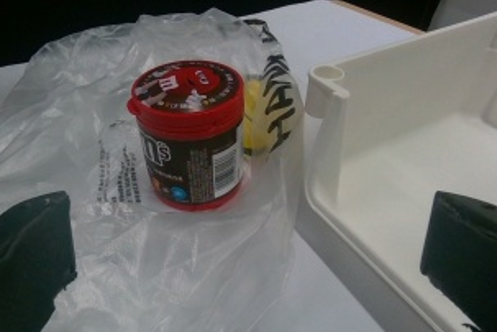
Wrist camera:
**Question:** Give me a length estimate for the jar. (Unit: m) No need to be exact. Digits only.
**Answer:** 0.09

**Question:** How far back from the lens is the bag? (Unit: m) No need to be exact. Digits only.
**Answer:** 0.17

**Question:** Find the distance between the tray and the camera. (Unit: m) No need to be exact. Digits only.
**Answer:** 0.27

